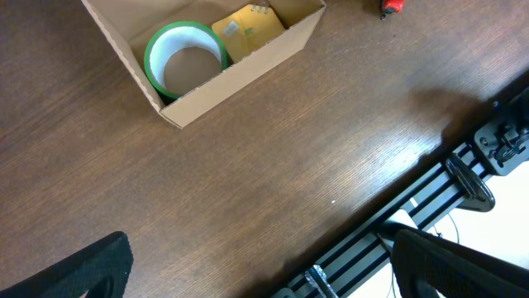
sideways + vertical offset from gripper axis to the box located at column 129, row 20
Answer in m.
Shift 0.167 meters left and 0.071 meters up.
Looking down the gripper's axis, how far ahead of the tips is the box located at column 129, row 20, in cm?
About 29.1 centimeters along the axis.
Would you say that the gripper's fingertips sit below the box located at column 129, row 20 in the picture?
Yes.
